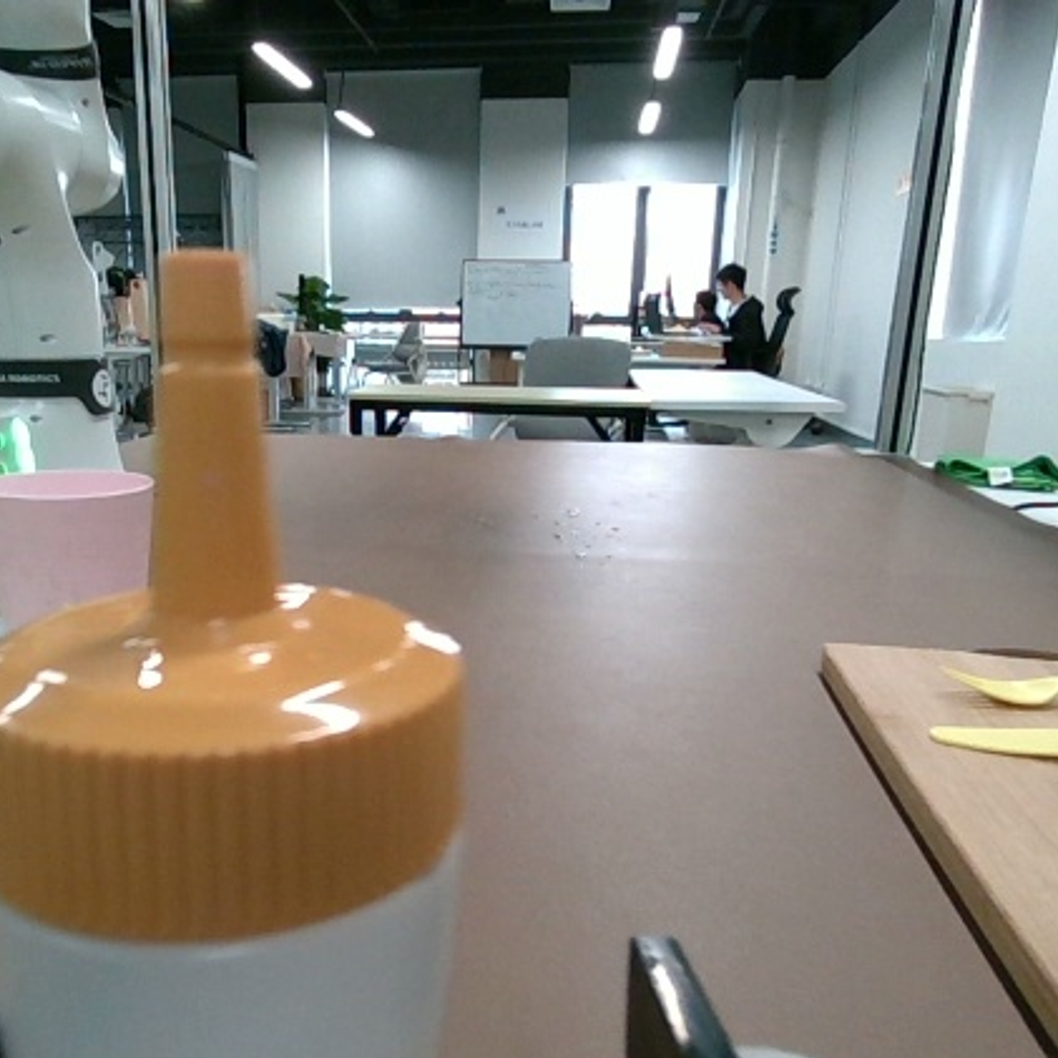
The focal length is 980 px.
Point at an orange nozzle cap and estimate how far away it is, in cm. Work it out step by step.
Pixel: (207, 727)
Edge pixels: (209, 255), (209, 938)
Apparent span = 938 - 255 = 683 px
True span ≈ 5.9 cm
Depth = focal length · true span / apparent span = 980 · 5.9 / 683 = 8.5 cm
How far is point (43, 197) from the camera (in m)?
0.875
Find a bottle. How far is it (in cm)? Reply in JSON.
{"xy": [217, 792], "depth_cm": 8.1}
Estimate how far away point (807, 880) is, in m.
0.356
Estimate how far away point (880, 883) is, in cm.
35.5
